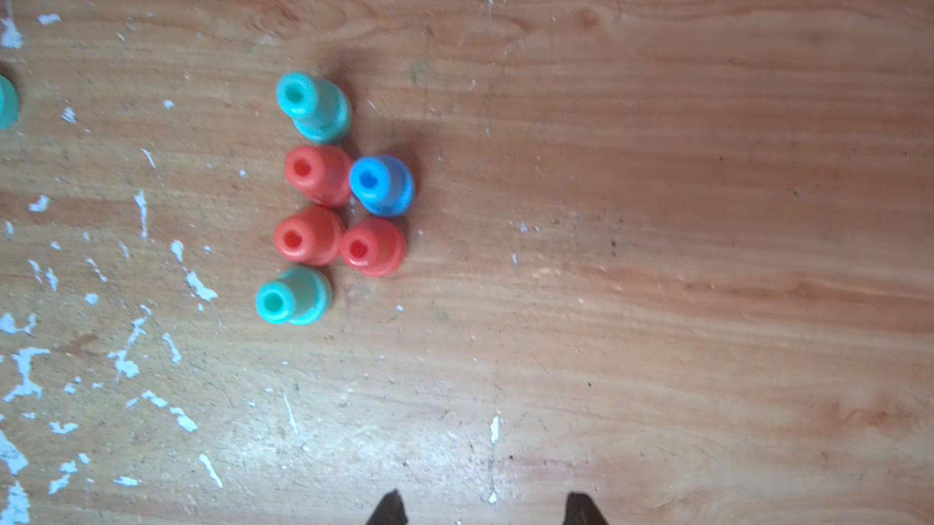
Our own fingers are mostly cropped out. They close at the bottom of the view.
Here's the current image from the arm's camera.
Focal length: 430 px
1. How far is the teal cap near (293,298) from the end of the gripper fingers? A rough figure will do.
13 centimetres
